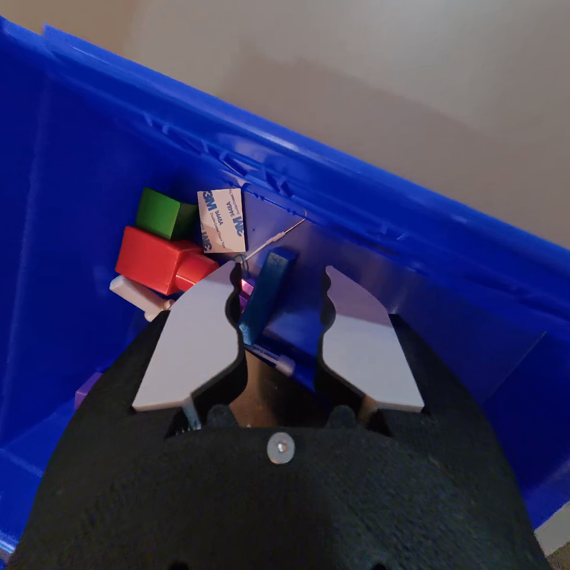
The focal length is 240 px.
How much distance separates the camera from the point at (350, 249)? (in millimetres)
157 mm

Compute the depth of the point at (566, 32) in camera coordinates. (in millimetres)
121 mm

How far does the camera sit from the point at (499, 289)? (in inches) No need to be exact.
4 in

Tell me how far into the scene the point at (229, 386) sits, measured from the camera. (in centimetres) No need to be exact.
7 cm

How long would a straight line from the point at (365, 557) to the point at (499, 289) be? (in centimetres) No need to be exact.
10 cm

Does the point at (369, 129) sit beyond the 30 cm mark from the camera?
no

